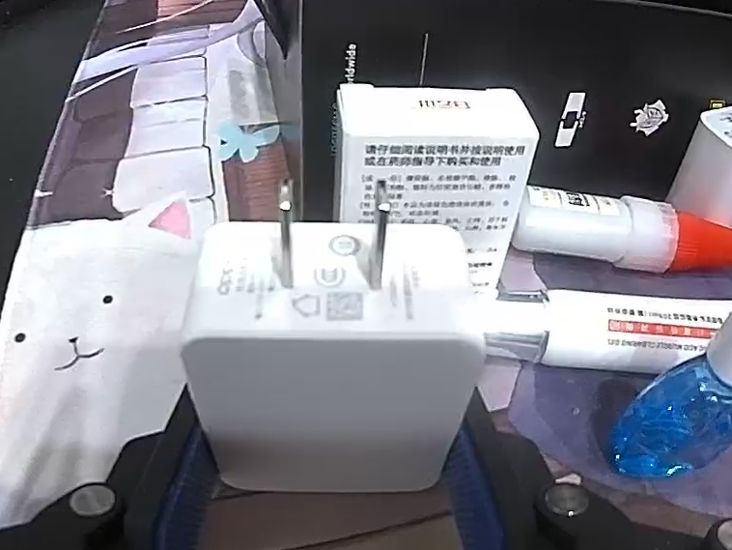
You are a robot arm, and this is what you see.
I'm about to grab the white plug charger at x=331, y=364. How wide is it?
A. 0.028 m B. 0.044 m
B.
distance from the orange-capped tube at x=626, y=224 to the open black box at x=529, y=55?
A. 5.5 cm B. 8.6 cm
A.
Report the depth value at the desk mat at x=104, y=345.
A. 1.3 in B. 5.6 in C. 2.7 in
B.
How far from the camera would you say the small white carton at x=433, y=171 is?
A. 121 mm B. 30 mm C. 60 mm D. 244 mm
A.
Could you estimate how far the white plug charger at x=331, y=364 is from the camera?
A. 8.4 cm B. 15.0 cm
A.
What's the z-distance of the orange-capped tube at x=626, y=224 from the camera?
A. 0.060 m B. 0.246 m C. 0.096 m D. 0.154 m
D.
